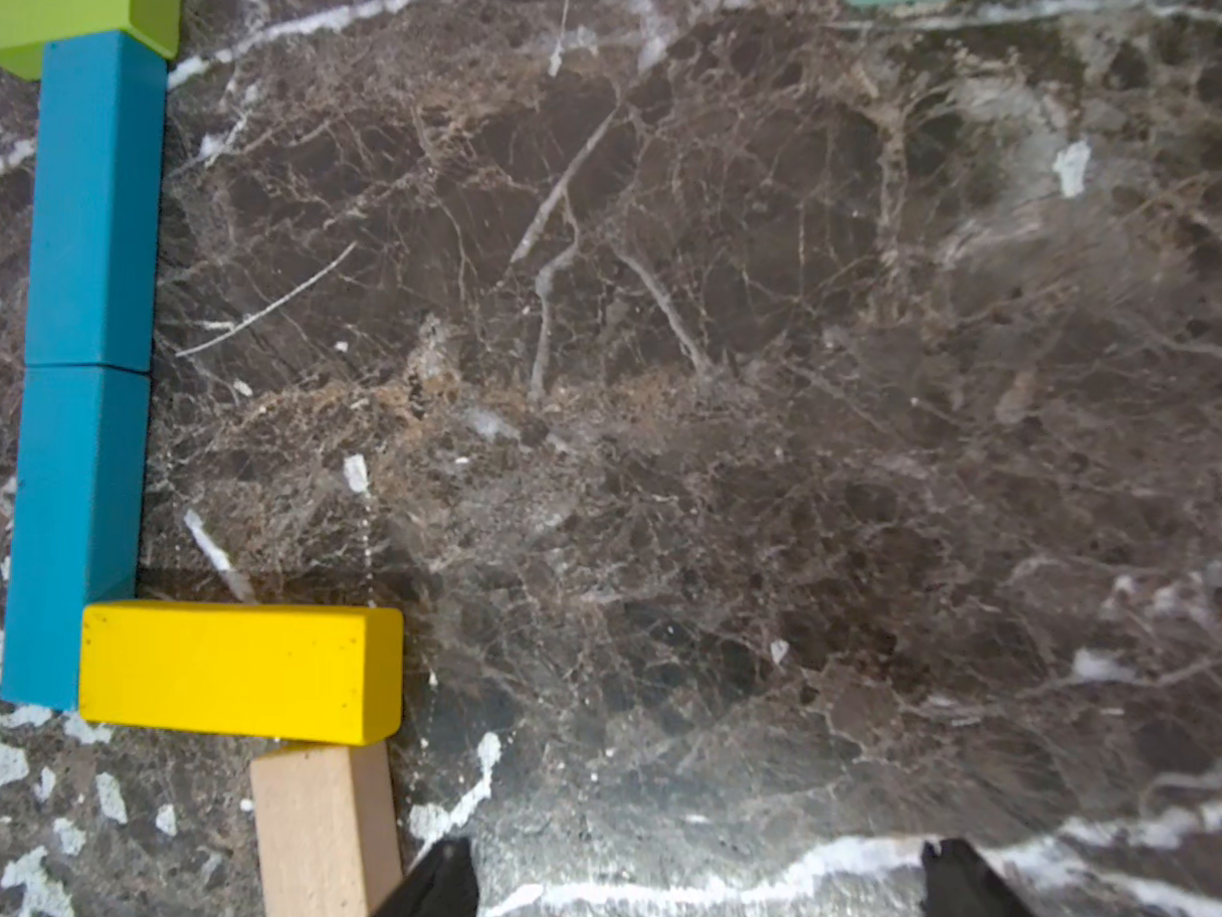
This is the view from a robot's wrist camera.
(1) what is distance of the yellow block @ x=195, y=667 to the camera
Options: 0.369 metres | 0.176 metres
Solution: 0.176 metres
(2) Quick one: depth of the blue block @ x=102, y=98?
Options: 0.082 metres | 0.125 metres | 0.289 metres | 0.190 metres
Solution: 0.190 metres
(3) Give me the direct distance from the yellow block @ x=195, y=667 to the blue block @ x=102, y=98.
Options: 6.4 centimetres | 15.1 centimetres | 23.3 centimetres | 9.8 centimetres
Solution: 15.1 centimetres
